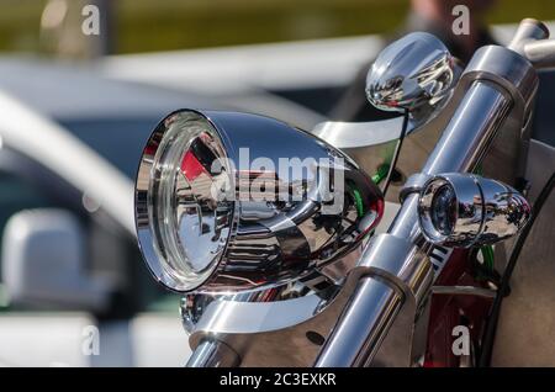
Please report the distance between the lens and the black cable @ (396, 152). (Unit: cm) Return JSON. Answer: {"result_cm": 221.7}
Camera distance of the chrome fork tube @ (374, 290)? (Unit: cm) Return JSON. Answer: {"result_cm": 193.9}
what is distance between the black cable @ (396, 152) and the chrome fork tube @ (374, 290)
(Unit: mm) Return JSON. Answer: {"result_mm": 310}
